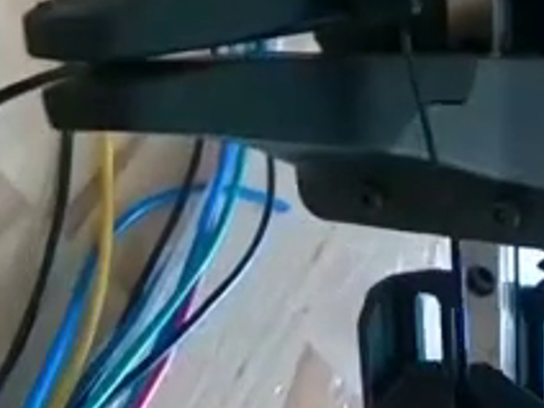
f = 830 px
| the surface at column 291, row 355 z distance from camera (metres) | 0.217 |
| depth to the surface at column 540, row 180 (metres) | 0.122 |
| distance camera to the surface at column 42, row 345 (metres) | 0.164 |
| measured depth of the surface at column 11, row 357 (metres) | 0.158 |
